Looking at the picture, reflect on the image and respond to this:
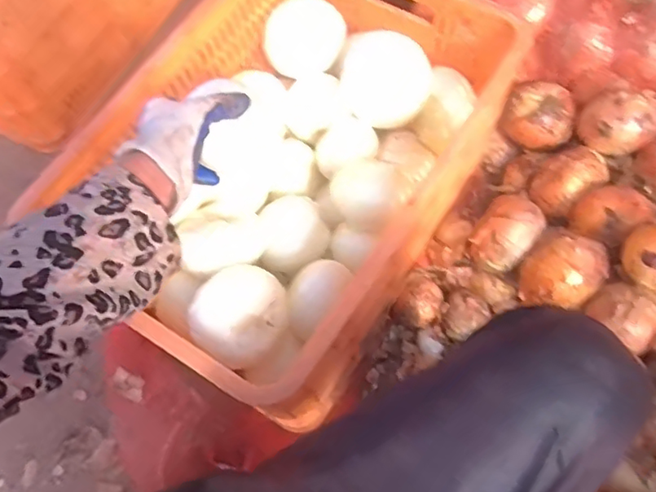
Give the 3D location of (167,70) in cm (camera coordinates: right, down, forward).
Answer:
(-19.0, -20.7, 66.7)

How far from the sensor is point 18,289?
0.359 m

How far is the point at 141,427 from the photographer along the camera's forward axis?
75.9 centimetres

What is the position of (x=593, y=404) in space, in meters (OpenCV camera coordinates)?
(0.157, 0.093, 0.332)

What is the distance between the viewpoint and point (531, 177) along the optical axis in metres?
0.798

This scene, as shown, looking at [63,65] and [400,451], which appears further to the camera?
[63,65]

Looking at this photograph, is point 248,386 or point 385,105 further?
point 385,105

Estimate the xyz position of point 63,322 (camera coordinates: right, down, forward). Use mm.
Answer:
(-172, 50, 368)

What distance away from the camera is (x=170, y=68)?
0.670 meters

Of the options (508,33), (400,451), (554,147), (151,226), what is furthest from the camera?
(554,147)

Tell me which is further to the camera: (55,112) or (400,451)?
(55,112)

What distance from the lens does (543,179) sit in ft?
2.561

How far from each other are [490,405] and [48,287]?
0.296 meters

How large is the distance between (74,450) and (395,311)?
0.483 metres

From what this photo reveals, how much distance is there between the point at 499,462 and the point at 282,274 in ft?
1.396

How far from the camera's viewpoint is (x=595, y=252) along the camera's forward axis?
2.208ft

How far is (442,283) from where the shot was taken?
0.799 m

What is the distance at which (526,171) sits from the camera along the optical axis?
2.708 feet

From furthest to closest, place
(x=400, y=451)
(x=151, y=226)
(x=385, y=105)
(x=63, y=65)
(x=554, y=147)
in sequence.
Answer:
(x=63, y=65), (x=554, y=147), (x=385, y=105), (x=151, y=226), (x=400, y=451)

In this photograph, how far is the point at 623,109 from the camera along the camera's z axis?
74.2 centimetres

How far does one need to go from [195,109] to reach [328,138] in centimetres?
27.5

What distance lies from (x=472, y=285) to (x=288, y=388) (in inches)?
14.80

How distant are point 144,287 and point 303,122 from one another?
0.398 m
